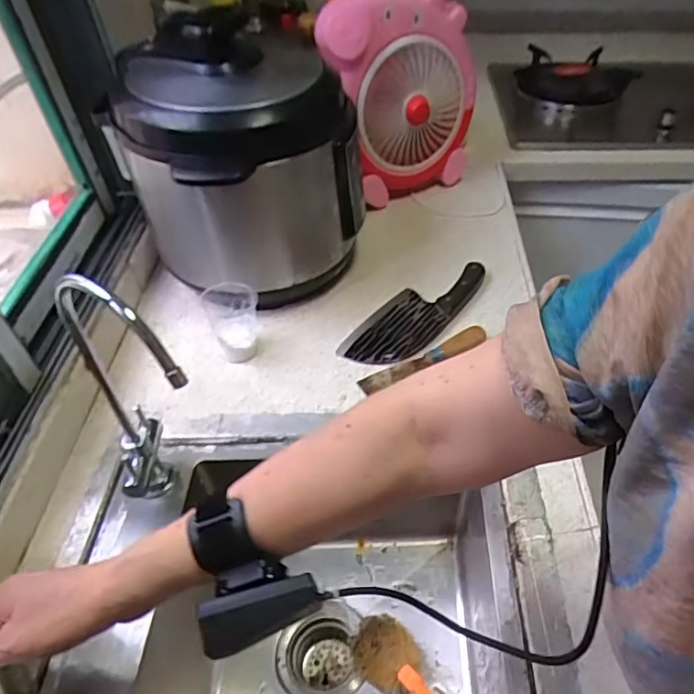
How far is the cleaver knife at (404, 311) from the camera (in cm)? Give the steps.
Edge pixels: (358, 363), (482, 264)
Physical size across the view: about 21.7 cm
Apparent size = sqrt((482 - 358)^2 + (363 - 264)^2) = 159 px
Focal length: about 570 px
Distance = focal length * physical size / apparent size = 570 * 21.7 / 159 = 77.8 cm
